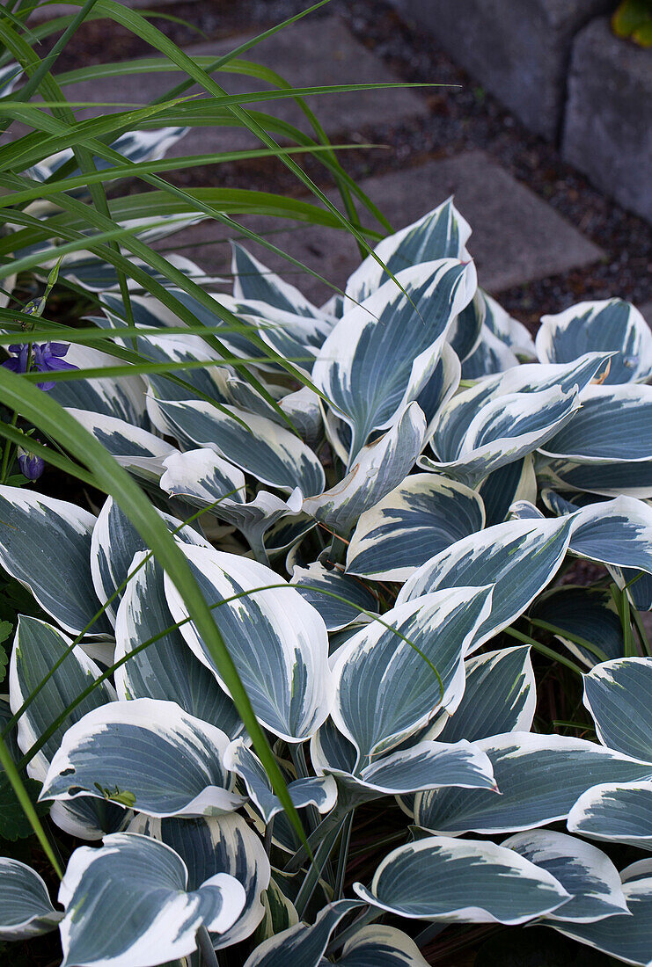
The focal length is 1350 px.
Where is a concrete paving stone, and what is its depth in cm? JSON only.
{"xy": [408, 197], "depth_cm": 159.2}
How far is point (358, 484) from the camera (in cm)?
79.8
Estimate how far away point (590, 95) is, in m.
1.594
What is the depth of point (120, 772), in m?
0.716
